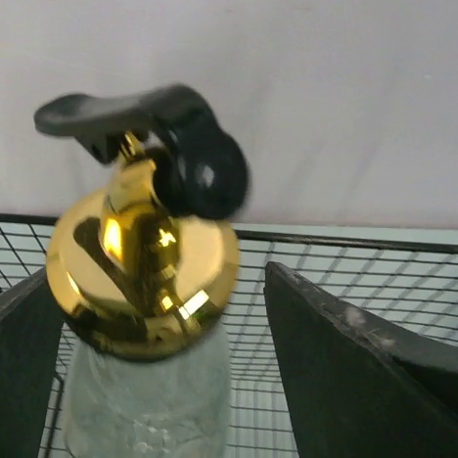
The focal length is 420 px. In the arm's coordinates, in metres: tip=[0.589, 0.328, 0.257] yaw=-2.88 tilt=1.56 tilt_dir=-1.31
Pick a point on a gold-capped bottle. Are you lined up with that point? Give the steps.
Gold-capped bottle: pixel (142, 282)
Spot straight below the gripper: (181, 430)
Error right in the picture ~ -0.003 m
Error up in the picture ~ -0.033 m, ignoring height (the point only appears above the landing spot because of the viewpoint)
Picture right, in the arm's axes = (cos(yaw), sin(yaw)) = (cos(-2.88), sin(-2.88)) = (-0.966, -0.259)
Picture up, in the arm's axes = (-sin(yaw), cos(yaw)) = (0.259, -0.966)
Move = error right * picture right + error up * picture up = -0.003 * (-0.966, -0.259) + (-0.033) * (0.259, -0.966) = (-0.006, 0.033) m
New position = tip + move = (0.589, 0.328) + (-0.006, 0.033) = (0.583, 0.361) m
Distance to move = sqrt((-0.006)**2 + 0.033**2) = 0.034 m
Lined up (within 0.02 m)? 0.034 >= 0.02, so no
